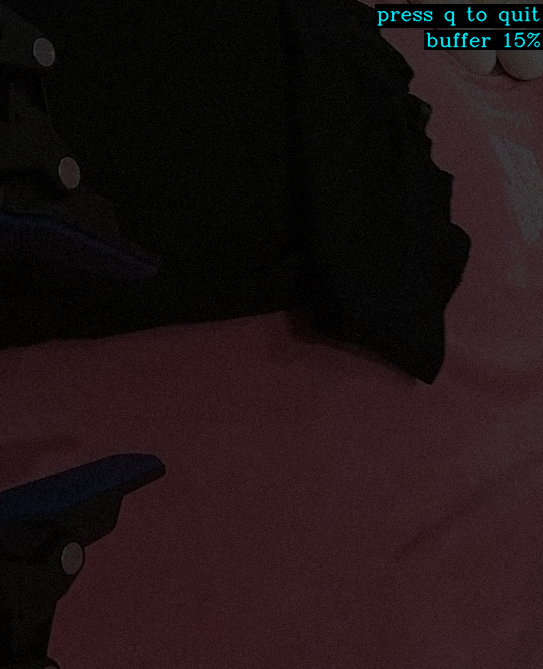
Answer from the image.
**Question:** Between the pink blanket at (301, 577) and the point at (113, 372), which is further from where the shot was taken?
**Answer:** pink blanket at (301, 577)

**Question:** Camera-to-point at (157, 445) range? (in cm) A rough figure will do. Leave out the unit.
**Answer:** 18

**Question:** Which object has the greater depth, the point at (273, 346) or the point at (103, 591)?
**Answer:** point at (273, 346)

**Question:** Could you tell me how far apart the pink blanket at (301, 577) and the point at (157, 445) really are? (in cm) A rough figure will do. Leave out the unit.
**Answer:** 12

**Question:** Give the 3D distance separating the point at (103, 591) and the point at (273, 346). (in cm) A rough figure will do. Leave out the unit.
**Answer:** 14

